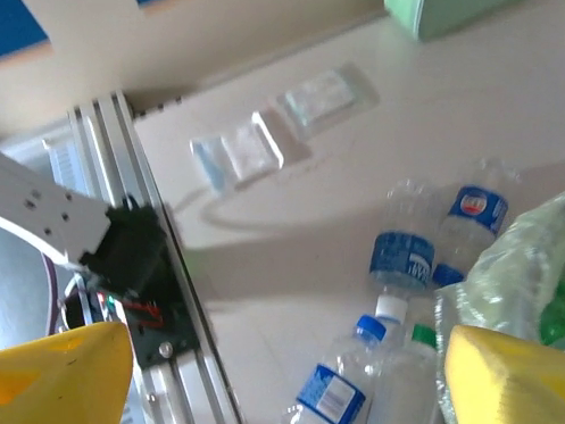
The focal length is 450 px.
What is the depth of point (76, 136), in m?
0.667
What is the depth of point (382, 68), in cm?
67.0
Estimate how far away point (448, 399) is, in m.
0.236
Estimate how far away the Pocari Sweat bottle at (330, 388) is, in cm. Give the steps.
True size ≈ 5.9 cm
Endpoints: (310, 377), (365, 409)
Size in the image = √((365 - 310)² + (409 - 377)²) = 64 px
Distance = focal length × true size / size in the image = 450 × 5.9 / 64 = 41.5 cm
